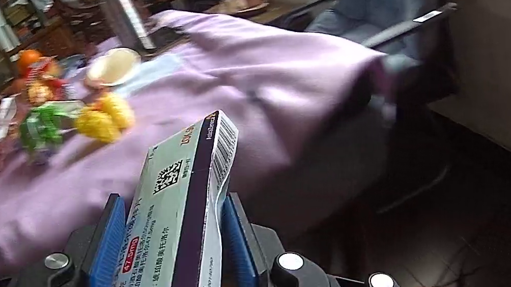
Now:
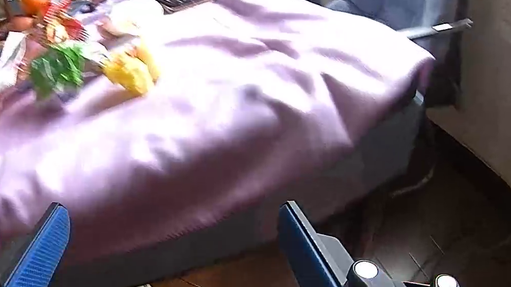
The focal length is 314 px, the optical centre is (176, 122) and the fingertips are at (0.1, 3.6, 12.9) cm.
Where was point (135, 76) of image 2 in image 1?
[99, 129]
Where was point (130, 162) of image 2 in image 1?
[88, 205]
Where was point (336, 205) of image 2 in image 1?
[307, 224]
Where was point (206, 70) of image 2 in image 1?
[163, 112]
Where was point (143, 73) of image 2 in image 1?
[107, 124]
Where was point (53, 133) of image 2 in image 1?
[39, 185]
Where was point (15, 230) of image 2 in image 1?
[5, 269]
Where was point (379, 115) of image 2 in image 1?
[317, 130]
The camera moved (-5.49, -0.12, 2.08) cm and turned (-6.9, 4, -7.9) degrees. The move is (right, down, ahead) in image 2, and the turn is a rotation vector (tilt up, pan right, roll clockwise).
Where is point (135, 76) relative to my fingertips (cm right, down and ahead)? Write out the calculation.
In image 1: (99, 129)
Lens distortion: small
Without the rotation = (99, 129) rotated by (6.9, -4, 7.9) degrees = (77, 78)
Disparity in x = 77 − 135 = -58 px
Pixels from centre = 77 − 176 = -99 px
Depth = (focal length × move right − pixels from centre × move ahead) ÷ disparity = (314 × (-5.49) − (-99) × 2.08) ÷ (-58) = (-1723.86 − (-205.92)) ÷ (-58) = -1517.94 ÷ (-58) = 26.2 cm
Right of the camera = (x − centre x) × depth ÷ focal length = (135 − 176) × 26.2 ÷ 314 = -3.4 cm
Down from the camera = (y − centre y) × depth ÷ focal length = (76 − 122) × 26.2 ÷ 314 = -3.8 cm
From the fingertips = (right, down, depth) − fingertips = (-3.4, -3.8, 26.2) − (0.1, 3.6, 12.9) = (-3.5, -7.4, 13.3) cm
Between the fingers? no
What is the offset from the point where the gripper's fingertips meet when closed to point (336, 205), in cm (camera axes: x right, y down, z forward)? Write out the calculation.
In image 1: (307, 224)
Lens distortion: too large to triangulate
Depth by eye ≈ 24.9 cm
Right of the camera ≈ 14.4 cm
Down from the camera ≈ 7.4 cm
From the fingertips = (right, down, depth) − fingertips = (14.4, 7.4, 24.9) − (0.1, 3.6, 12.9) = (14.3, 3.8, 12.0) cm
Between the fingers? no
